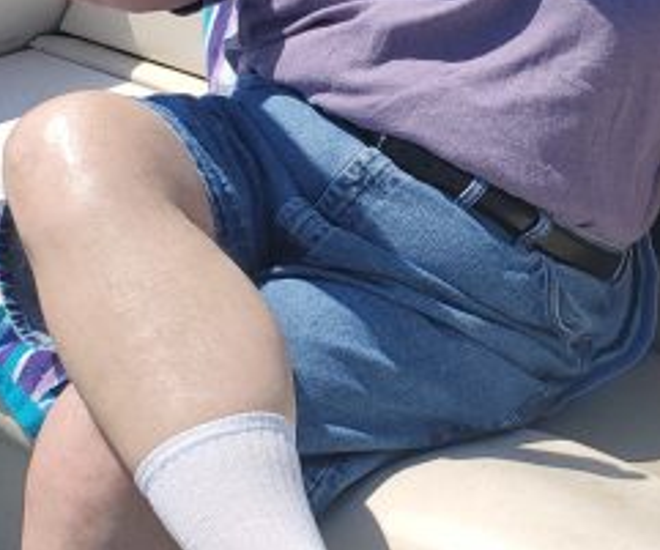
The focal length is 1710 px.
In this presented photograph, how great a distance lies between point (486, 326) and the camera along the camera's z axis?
176 cm

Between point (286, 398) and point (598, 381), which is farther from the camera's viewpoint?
point (598, 381)

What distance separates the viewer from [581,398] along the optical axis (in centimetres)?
197

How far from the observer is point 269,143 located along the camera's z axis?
6.05 ft

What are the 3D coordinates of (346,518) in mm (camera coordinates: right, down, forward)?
(16, 230, 1636)

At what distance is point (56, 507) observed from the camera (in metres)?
1.52

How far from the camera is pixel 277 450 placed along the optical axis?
1.43 metres

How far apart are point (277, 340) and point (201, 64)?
1.37 m

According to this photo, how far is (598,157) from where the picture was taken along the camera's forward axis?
5.91 feet

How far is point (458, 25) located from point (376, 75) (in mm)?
102

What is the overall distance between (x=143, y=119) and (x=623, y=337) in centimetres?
63

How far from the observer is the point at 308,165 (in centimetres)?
181

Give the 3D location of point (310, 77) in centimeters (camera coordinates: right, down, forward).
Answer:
(-2, -22, 186)

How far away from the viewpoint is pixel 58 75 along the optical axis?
2.90m

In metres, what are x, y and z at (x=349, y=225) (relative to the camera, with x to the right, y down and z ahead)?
(0.02, -0.05, 1.78)

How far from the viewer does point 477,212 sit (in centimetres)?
177

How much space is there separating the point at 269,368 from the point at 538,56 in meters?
0.50

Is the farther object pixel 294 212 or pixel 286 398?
pixel 294 212

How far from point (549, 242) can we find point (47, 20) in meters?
1.51

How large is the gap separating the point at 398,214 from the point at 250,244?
17cm

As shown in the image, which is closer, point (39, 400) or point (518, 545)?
point (518, 545)
